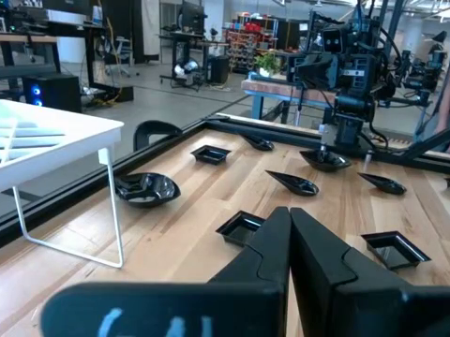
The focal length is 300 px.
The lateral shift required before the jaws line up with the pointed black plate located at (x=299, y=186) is 4.8 centimeters to the right.
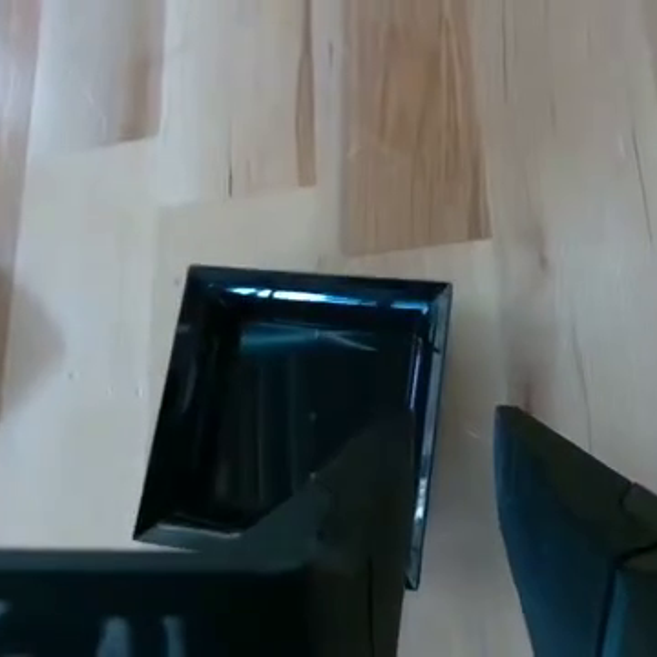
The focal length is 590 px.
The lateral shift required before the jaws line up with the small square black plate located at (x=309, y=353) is 3.4 centimeters to the left.
